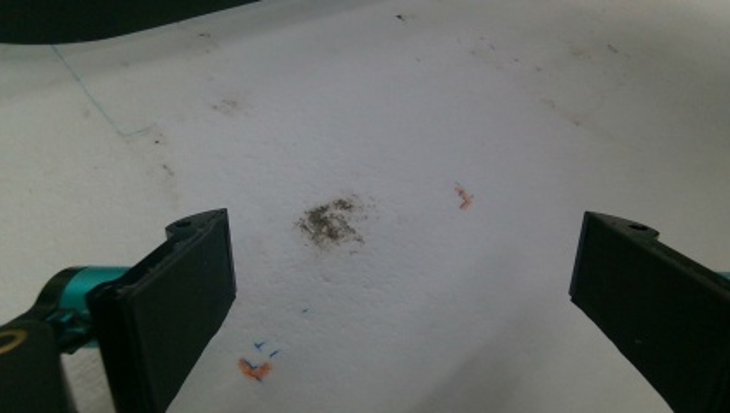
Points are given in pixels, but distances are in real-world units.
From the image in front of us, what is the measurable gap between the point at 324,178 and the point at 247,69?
75 millimetres

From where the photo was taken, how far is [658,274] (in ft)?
0.231

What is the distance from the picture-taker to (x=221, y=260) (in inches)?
3.35

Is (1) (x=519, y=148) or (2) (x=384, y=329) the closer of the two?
(2) (x=384, y=329)

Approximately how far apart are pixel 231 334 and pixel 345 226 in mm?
53

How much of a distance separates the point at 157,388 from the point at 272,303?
5.9cm

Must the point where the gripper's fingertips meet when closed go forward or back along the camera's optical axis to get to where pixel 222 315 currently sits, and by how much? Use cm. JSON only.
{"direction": "back", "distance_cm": 2.8}

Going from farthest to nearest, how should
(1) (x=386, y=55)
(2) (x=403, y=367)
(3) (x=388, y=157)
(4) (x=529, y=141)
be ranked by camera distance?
(1) (x=386, y=55)
(4) (x=529, y=141)
(3) (x=388, y=157)
(2) (x=403, y=367)

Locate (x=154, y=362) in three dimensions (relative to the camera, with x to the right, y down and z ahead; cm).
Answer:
(-3.4, 2.5, 6.0)

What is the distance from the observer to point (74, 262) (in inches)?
4.58

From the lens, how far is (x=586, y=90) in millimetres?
216

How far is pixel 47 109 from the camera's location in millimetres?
149

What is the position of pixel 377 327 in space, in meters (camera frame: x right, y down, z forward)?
(0.004, 0.039, 0.120)

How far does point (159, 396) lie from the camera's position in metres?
0.061

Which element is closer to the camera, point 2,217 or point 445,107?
point 2,217

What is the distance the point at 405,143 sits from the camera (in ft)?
0.553

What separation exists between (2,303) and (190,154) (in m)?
0.072

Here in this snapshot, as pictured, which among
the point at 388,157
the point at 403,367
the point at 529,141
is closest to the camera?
the point at 403,367

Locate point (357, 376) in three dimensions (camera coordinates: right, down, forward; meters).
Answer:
(-0.002, 0.050, 0.111)

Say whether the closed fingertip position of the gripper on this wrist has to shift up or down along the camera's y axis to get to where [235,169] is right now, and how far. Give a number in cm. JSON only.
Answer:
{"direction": "up", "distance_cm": 2.2}

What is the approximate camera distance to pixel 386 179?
15.5 cm

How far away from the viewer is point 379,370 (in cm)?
11.2

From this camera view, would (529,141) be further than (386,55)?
No

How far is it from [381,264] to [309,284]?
0.026 metres

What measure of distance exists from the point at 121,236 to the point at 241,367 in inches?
2.38

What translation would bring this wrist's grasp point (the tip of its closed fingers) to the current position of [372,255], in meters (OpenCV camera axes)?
(-0.007, 0.010, 0.021)

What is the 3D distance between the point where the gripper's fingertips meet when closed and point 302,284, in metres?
0.037
